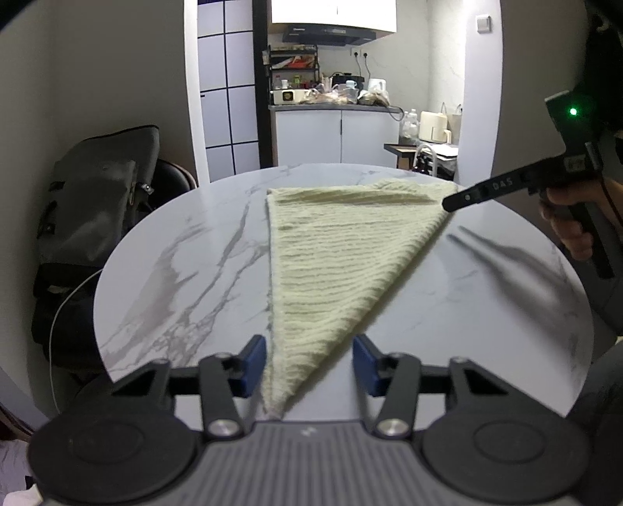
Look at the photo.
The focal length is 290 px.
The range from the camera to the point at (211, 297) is 8 inches.
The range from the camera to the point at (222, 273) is 9 inches.
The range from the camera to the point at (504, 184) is 8 inches.
